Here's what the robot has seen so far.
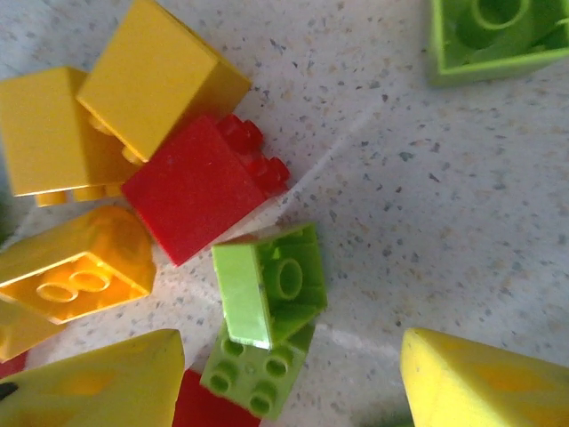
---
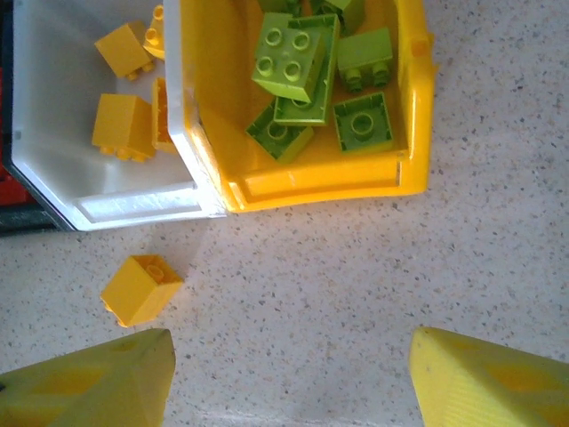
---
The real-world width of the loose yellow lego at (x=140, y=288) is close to 4 cm.
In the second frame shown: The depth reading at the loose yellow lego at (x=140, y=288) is 23 cm.
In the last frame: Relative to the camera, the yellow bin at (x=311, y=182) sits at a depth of 20 cm.
